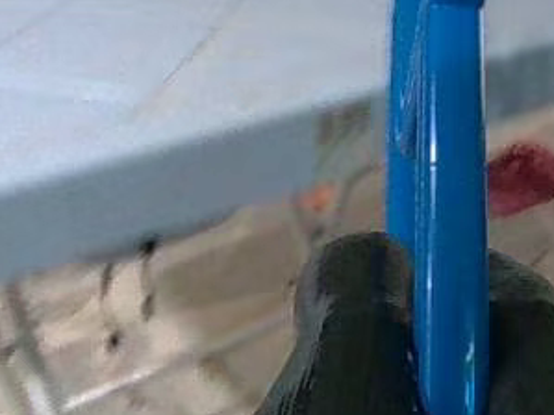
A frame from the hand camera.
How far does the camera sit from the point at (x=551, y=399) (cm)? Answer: From the viewpoint of this photo, the point at (x=551, y=399) is 5.9 centimetres away.
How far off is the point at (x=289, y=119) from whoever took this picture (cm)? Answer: Along the camera's viewing axis, the point at (x=289, y=119) is 35.6 centimetres out.
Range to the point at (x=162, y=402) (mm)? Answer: The z-distance from the camera to the point at (x=162, y=402) is 1133 millimetres.
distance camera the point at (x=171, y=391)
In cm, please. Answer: Along the camera's viewing axis, the point at (x=171, y=391) is 114.8 centimetres out.
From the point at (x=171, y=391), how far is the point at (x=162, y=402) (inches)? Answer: The real-world distance between the point at (x=171, y=391) and the point at (x=162, y=402) is approximately 0.9 inches.
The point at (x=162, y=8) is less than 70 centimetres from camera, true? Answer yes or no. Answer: Yes
